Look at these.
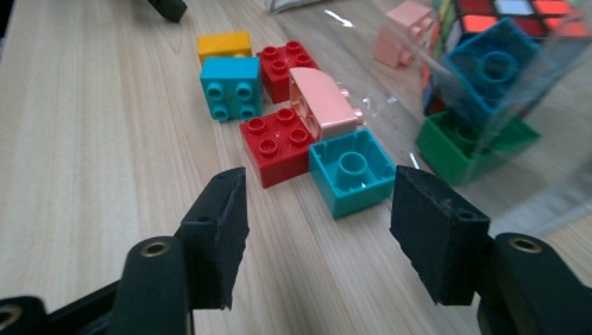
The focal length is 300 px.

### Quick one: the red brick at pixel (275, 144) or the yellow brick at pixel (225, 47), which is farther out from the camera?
yellow brick

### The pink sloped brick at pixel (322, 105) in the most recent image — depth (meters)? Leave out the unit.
0.149

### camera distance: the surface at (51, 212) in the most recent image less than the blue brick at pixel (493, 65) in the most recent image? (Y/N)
N

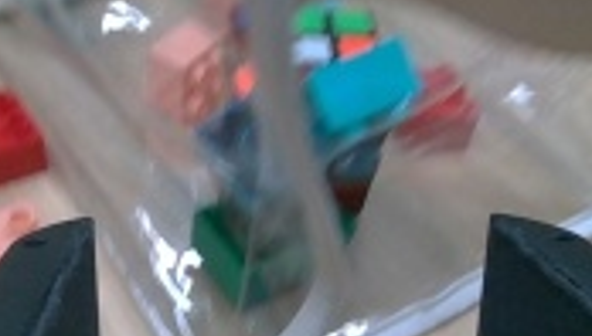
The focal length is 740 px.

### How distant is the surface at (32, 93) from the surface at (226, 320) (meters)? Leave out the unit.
0.143

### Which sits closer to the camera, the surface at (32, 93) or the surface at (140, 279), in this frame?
surface at (140, 279)

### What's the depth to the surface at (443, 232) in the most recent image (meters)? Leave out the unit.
0.296

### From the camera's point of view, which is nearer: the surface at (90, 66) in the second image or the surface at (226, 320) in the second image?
surface at (226, 320) in the second image

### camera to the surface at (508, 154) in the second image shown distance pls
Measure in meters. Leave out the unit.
0.338

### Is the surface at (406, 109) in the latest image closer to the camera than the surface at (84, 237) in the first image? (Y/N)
N

